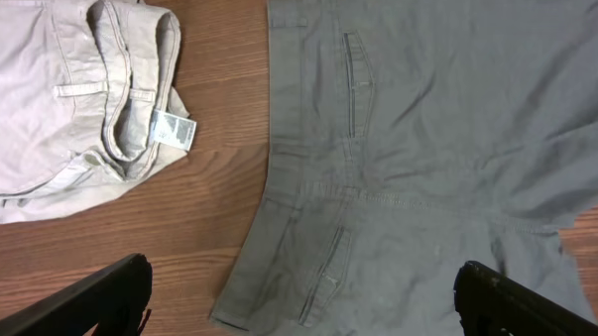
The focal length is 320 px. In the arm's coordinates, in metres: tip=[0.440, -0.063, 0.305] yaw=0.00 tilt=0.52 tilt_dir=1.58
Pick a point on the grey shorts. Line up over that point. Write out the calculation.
Grey shorts: at (446, 106)
Where the gripper would land: (306, 201)
Error right in the image ≈ 0.177 m
Error up in the image ≈ 0.121 m
Image right, in the arm's axes = (cos(yaw), sin(yaw)) = (cos(0.00), sin(0.00)) = (1.000, 0.000)
Image up, in the arm's axes = (-sin(yaw), cos(yaw)) = (0.000, 1.000)
Move = error right * image right + error up * image up = 0.177 * (1.000, 0.000) + 0.121 * (0.000, 1.000) = (0.177, 0.121) m
Target = tip + move = (0.440, -0.063) + (0.177, 0.121) = (0.617, 0.058) m
Length of the move = sqrt(0.177^2 + 0.121^2) = 0.214 m
Lined up already (within 0.02 m)? 0.214 >= 0.02, so no
